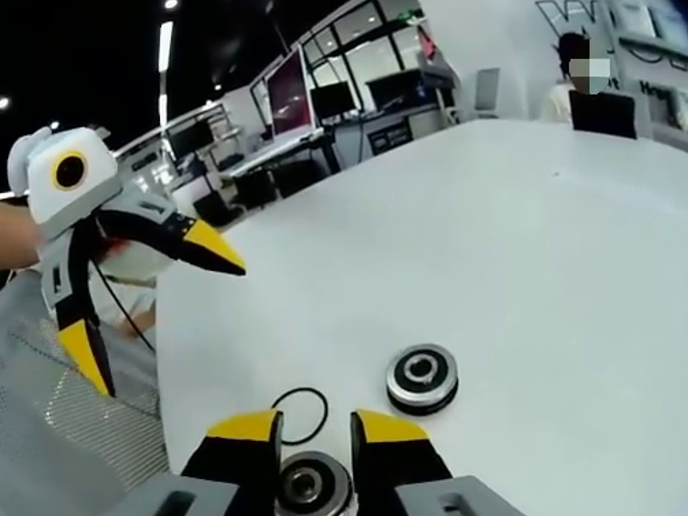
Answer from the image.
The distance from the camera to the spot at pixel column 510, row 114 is 64.2 in.
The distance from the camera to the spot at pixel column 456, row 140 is 27.3 in.
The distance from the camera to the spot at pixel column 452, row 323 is 7.8 in.
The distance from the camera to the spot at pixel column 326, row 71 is 130.3 in.
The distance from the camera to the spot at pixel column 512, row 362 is 6.1 in.
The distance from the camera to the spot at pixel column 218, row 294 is 13.3 in.
